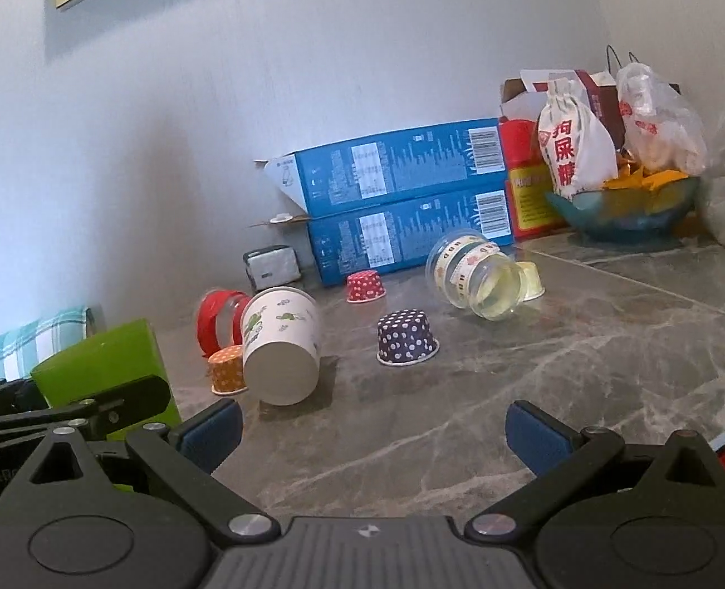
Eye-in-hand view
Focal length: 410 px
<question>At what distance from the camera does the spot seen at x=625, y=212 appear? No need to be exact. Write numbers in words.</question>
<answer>forty-three centimetres</answer>
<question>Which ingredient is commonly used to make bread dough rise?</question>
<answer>Yeast</answer>
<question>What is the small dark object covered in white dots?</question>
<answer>A baking cup</answer>
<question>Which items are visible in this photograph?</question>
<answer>Visible items include a paper cup, dotted baking cups, clear plastic cups, blue boxes, a bowl holding bags, a green object, a checked cloth and a black gripper.</answer>
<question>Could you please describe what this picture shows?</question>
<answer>A gripper is held open above a grey marbled surface on which cups, boxes and assorted household items are placed against a pale wall.</answer>
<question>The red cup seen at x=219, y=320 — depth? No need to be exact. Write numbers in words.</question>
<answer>thirty-seven centimetres</answer>
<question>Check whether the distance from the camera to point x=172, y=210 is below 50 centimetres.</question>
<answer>no</answer>
